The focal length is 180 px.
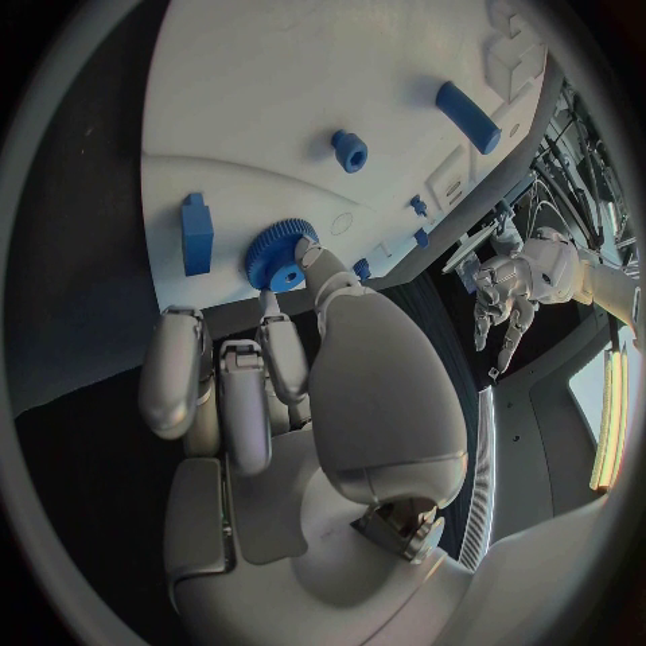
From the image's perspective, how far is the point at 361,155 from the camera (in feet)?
0.214

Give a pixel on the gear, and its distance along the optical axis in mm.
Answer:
(280, 255), 118 mm

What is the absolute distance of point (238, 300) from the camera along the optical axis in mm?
166

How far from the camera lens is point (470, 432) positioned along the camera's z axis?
4.643ft

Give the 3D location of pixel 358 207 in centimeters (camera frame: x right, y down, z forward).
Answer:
(3.4, -7.8, 14.0)

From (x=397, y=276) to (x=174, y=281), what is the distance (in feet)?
1.648

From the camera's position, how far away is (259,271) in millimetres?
121

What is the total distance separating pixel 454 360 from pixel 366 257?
2.253 meters

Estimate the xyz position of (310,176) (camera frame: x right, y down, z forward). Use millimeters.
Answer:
(-4, -59, 81)

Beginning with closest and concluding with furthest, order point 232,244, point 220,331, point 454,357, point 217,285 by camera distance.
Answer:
point 232,244 → point 217,285 → point 220,331 → point 454,357

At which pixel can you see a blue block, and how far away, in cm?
(197,233), 5.7 cm

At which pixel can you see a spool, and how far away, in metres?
[350,150], 0.061 metres

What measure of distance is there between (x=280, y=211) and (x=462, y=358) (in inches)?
105.96

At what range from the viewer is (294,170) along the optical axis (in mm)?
73

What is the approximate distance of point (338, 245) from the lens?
177 mm

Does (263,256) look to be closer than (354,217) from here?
Yes

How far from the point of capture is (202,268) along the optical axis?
71mm

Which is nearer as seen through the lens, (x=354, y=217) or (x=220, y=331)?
(x=354, y=217)

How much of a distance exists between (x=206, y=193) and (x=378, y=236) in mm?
189

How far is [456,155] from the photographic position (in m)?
0.119
